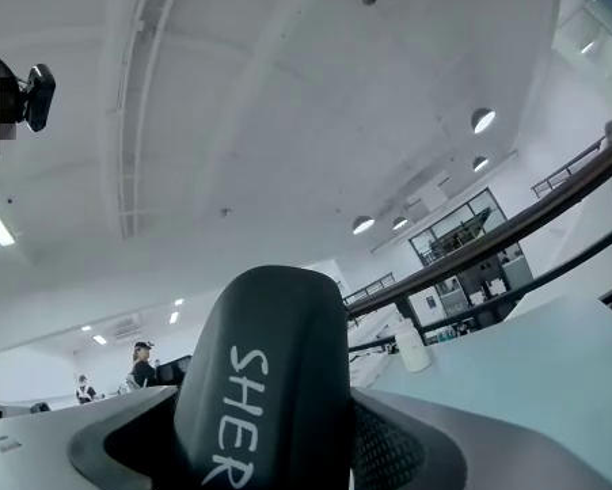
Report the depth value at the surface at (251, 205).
approx. 4.25 m

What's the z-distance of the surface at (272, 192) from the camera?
approx. 4.24 m

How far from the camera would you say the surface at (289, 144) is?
approx. 3.47 m

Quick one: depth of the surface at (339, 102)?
approx. 3.19 m

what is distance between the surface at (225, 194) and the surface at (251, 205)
approx. 0.73 m

